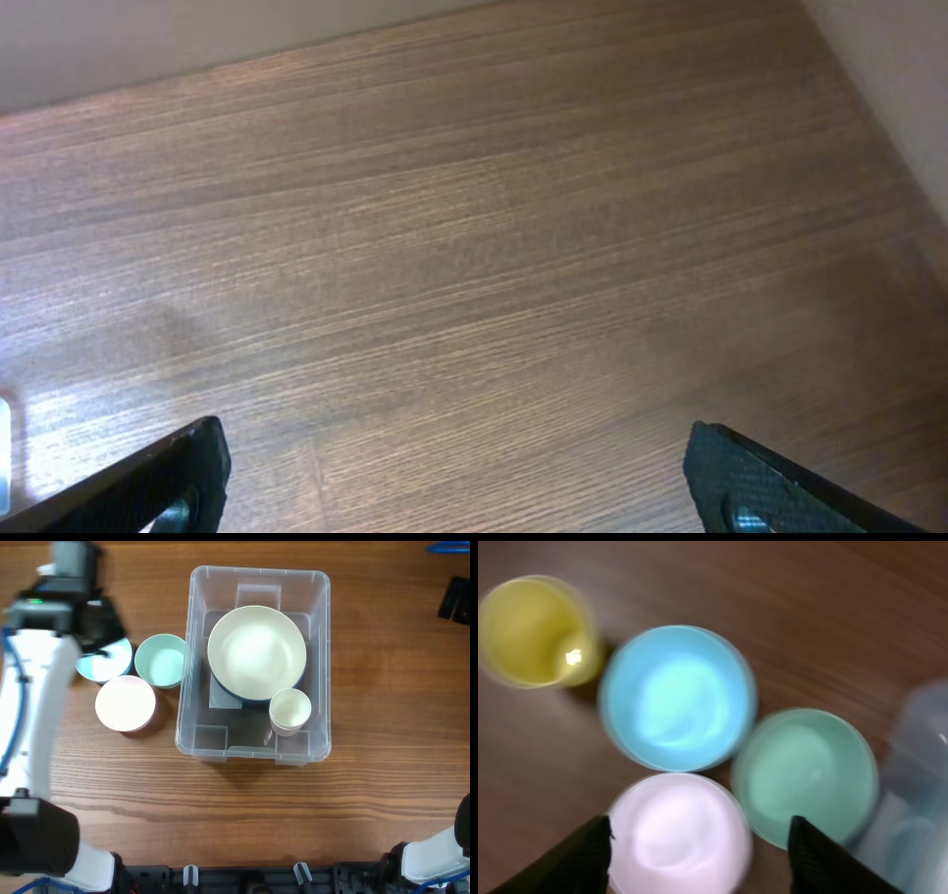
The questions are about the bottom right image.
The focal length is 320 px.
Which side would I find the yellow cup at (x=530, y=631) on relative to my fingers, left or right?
left
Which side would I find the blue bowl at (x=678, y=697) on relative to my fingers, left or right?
left
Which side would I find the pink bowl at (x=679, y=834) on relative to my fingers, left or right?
left
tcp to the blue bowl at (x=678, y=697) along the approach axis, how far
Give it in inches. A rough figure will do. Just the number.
8
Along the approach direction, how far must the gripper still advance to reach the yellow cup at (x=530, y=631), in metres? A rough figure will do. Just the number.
0.19
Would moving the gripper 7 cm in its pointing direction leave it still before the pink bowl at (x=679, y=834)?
yes
